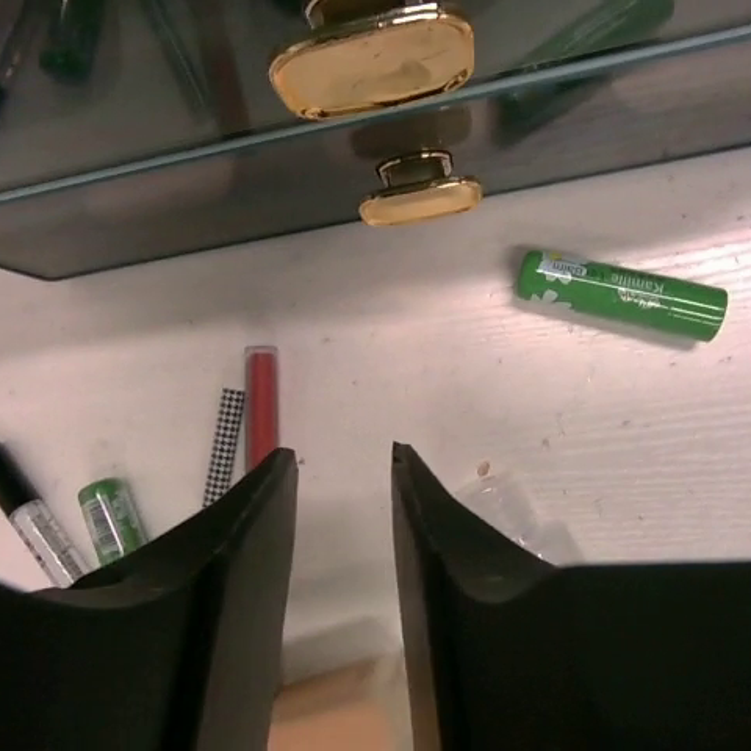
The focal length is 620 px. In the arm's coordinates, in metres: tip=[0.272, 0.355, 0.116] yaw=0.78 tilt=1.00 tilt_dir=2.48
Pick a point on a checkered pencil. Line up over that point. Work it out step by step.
Checkered pencil: pixel (224, 443)
Spot straight below the gripper: (401, 455)
Gap right in the image ≈ -0.070 m
Gap up in the image ≈ 0.006 m
Image right, in the arm's axes = (cos(yaw), sin(yaw)) = (cos(0.78), sin(0.78)) = (0.711, 0.703)
Image up, in the arm's axes = (-sin(yaw), cos(yaw)) = (-0.703, 0.711)
Move = gap right × image right + gap up × image up = -0.070 × (0.711, 0.703) + 0.006 × (-0.703, 0.711) = (-0.054, -0.045) m
Target = tip + move = (0.272, 0.355) + (-0.054, -0.045) = (0.218, 0.310) m
Length of the move = √((-0.054)² + (-0.045)²) = 0.070 m
Lined up before the move (within 0.02 m)? 0.070 ≥ 0.02, so no
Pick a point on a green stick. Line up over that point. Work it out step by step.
Green stick: pixel (620, 294)
Spot straight below the gripper: (401, 455)
Gap right in the image ≈ 0.079 m
Gap up in the image ≈ 0.054 m
Image right, in the arm's axes = (cos(yaw), sin(yaw)) = (cos(0.78), sin(0.78)) = (0.711, 0.703)
Image up, in the arm's axes = (-sin(yaw), cos(yaw)) = (-0.703, 0.711)
Move = gap right × image right + gap up × image up = 0.079 × (0.711, 0.703) + 0.054 × (-0.703, 0.711) = (0.018, 0.094) m
Target = tip + move = (0.272, 0.355) + (0.018, 0.094) = (0.290, 0.449) m
Length of the move = √(0.018² + 0.094²) = 0.096 m
Lined up before the move (within 0.02 m)? 0.096 ≥ 0.02, so no
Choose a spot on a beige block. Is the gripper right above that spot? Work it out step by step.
Beige block: pixel (335, 712)
Spot straight below the gripper: (401, 455)
Gap right in the image ≈ -0.020 m
Gap up in the image ≈ -0.084 m
Image right, in the arm's axes = (cos(yaw), sin(yaw)) = (cos(0.78), sin(0.78)) = (0.711, 0.703)
Image up, in the arm's axes = (-sin(yaw), cos(yaw)) = (-0.703, 0.711)
Move = gap right × image right + gap up × image up = -0.020 × (0.711, 0.703) + (-0.084) × (-0.703, 0.711) = (0.045, -0.074) m
Target = tip + move = (0.272, 0.355) + (0.045, -0.074) = (0.317, 0.281) m
Length of the move = √(0.045² + (-0.074)²) = 0.087 m
Lined up (within 0.02 m)? 0.087 ≥ 0.02, so no
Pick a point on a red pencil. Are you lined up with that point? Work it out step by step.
Red pencil: pixel (262, 399)
Spot straight below the gripper: (401, 455)
Gap right in the image ≈ -0.052 m
Gap up in the image ≈ 0.022 m
Image right, in the arm's axes = (cos(yaw), sin(yaw)) = (cos(0.78), sin(0.78)) = (0.711, 0.703)
Image up, in the arm's axes = (-sin(yaw), cos(yaw)) = (-0.703, 0.711)
Move = gap right × image right + gap up × image up = -0.052 × (0.711, 0.703) + 0.022 × (-0.703, 0.711) = (-0.052, -0.021) m
Target = tip + move = (0.272, 0.355) + (-0.052, -0.021) = (0.220, 0.334) m
Length of the move = √((-0.052)² + (-0.021)²) = 0.056 m
Lined up (within 0.02 m)? 0.056 ≥ 0.02, so no
